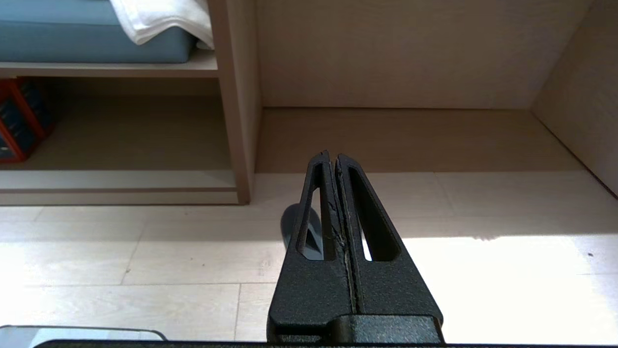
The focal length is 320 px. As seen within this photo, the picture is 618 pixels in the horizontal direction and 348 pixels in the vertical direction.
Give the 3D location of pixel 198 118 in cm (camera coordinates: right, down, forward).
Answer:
(-39.7, -20.0, 113.7)

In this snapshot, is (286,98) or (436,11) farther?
(286,98)

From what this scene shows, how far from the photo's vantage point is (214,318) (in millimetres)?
729

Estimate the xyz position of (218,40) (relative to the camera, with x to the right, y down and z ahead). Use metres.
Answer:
(-0.181, -0.268, 0.633)

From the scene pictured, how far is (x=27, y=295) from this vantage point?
0.751 metres

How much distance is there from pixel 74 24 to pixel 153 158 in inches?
17.21

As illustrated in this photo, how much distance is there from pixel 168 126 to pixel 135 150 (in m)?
0.142

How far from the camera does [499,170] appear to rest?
1121 millimetres

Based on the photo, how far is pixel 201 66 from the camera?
2.260 feet

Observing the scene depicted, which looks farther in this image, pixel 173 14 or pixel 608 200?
pixel 608 200

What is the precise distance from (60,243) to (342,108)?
42.12 inches

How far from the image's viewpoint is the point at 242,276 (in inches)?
31.71

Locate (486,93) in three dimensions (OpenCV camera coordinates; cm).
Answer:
(76.0, -34.2, 134.7)

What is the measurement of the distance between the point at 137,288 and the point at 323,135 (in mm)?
786

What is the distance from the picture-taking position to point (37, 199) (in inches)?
36.20

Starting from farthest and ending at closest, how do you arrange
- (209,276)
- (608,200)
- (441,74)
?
(441,74)
(608,200)
(209,276)

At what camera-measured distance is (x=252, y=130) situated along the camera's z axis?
3.169 feet

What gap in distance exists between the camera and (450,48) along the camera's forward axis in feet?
3.961

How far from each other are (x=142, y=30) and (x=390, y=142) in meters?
0.884

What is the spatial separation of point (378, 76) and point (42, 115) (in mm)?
1199

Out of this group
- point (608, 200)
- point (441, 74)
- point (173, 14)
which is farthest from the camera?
point (441, 74)

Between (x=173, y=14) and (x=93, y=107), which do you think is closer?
(x=173, y=14)

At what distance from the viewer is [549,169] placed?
3.723 ft
